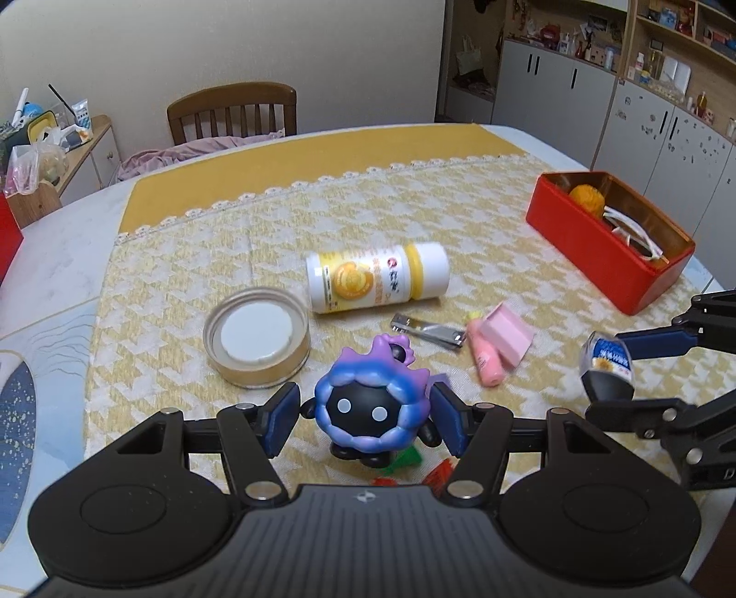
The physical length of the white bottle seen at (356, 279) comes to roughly 10.7 centimetres.
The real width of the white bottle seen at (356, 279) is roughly 4.2 centimetres.
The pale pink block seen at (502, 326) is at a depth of 25.1 centimetres.
